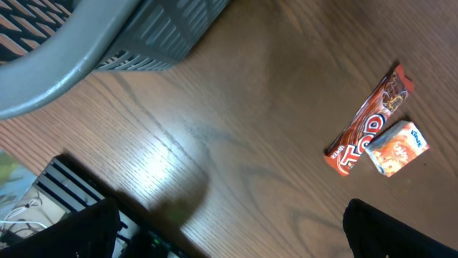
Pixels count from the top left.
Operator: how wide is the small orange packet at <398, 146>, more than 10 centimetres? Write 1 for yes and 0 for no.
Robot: 0
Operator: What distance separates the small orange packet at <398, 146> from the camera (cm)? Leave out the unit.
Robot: 33.3
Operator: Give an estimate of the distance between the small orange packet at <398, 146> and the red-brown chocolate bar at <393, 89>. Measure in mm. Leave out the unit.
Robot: 82
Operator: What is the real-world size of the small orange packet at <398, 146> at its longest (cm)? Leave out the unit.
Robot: 7.7
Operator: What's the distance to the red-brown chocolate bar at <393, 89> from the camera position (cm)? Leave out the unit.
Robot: 33.6
